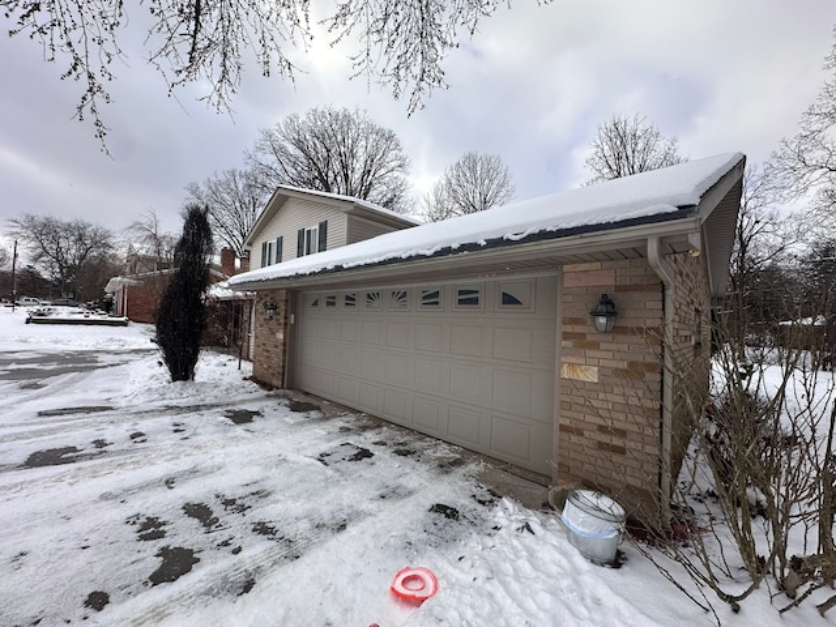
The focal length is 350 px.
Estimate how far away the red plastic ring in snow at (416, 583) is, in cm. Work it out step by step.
Edge pixels: (390, 585), (438, 585)
Actual size: about 32.3 cm
Size in the image = 438 - 390 = 48 px
Distance from the camera = focal length * actual size / size in the image = 350 * 32.3 / 48 = 235.5 cm
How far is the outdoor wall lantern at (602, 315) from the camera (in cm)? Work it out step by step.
Edge pixels: (603, 293), (603, 333)
Actual size: about 37.4 cm
Size in the image = 333 - 293 = 40 px
Distance from the camera = focal length * actual size / size in the image = 350 * 37.4 / 40 = 327.2 cm
